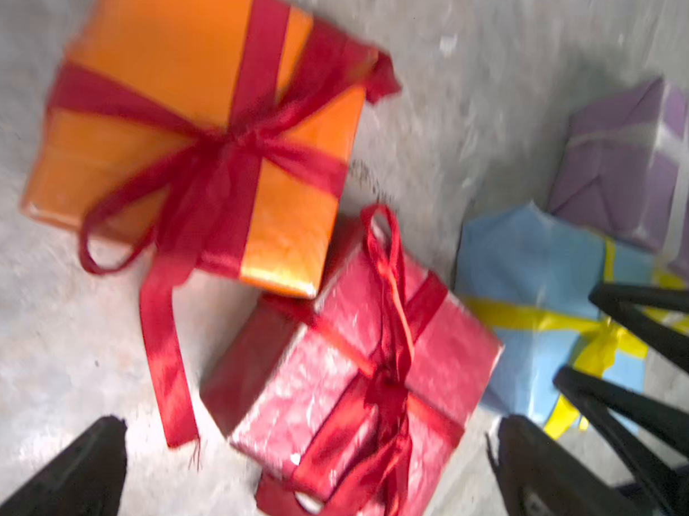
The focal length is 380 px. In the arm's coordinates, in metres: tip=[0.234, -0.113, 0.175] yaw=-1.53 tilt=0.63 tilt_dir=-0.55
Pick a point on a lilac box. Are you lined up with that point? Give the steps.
Lilac box: at (624, 163)
Spot straight below the gripper: (215, 306)
Gap right in the picture ~ 0.332 m
Gap up in the picture ~ 0.101 m
Picture right, in the arm's axes = (cos(yaw), sin(yaw)) = (cos(-1.53), sin(-1.53)) = (0.041, -0.999)
Picture up, in the arm's axes = (-sin(yaw), cos(yaw)) = (0.999, 0.041)
Move = gap right * picture right + gap up * picture up = 0.332 * (0.041, -0.999) + 0.101 * (0.999, 0.041) = (0.115, -0.328) m
Goal = tip + move = (0.234, -0.113) + (0.115, -0.328) = (0.349, -0.441) m
Length of the move = sqrt(0.115**2 + (-0.328)**2) = 0.348 m
Lined up (within 0.02 m)? 0.348 >= 0.02, so no
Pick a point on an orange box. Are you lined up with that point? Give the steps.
Orange box: at (174, 63)
Spot straight below the gripper: (215, 306)
Gap right in the picture ~ -0.030 m
Gap up in the picture ~ 0.119 m
Picture right, in the arm's axes = (cos(yaw), sin(yaw)) = (cos(-1.53), sin(-1.53)) = (0.041, -0.999)
Picture up, in the arm's axes = (-sin(yaw), cos(yaw)) = (0.999, 0.041)
Move = gap right * picture right + gap up * picture up = -0.030 * (0.041, -0.999) + 0.119 * (0.999, 0.041) = (0.118, 0.035) m
Goal = tip + move = (0.234, -0.113) + (0.118, 0.035) = (0.352, -0.078) m
Length of the move = sqrt(0.118**2 + 0.035**2) = 0.123 m
Lined up (within 0.02 m)? 0.123 >= 0.02, so no
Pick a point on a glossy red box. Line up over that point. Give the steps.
Glossy red box: at (279, 385)
Spot straight below the gripper: (215, 306)
Gap right in the picture ~ 0.022 m
Gap up in the picture ~ -0.026 m
Picture right, in the arm's axes = (cos(yaw), sin(yaw)) = (cos(-1.53), sin(-1.53)) = (0.041, -0.999)
Picture up, in the arm's axes = (-sin(yaw), cos(yaw)) = (0.999, 0.041)
Move = gap right * picture right + gap up * picture up = 0.022 * (0.041, -0.999) + (-0.026) * (0.999, 0.041) = (-0.025, -0.023) m
Goal = tip + move = (0.234, -0.113) + (-0.025, -0.023) = (0.209, -0.136) m
Length of the move = sqrt((-0.025)**2 + (-0.023)**2) = 0.034 m
Already lined up (within 0.02 m)? 0.034 >= 0.02, so no
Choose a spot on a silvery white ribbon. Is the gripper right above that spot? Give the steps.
Silvery white ribbon: at (677, 146)
Spot straight below the gripper: (215, 306)
Gap right in the picture ~ 0.375 m
Gap up in the picture ~ 0.114 m
Picture right, in the arm's axes = (cos(yaw), sin(yaw)) = (cos(-1.53), sin(-1.53)) = (0.041, -0.999)
Picture up, in the arm's axes = (-sin(yaw), cos(yaw)) = (0.999, 0.041)
Move = gap right * picture right + gap up * picture up = 0.375 * (0.041, -0.999) + 0.114 * (0.999, 0.041) = (0.129, -0.370) m
Goal = tip + move = (0.234, -0.113) + (0.129, -0.370) = (0.363, -0.483) m
Length of the move = sqrt(0.129**2 + (-0.370)**2) = 0.392 m
Lined up (within 0.02 m)? 0.392 >= 0.02, so no
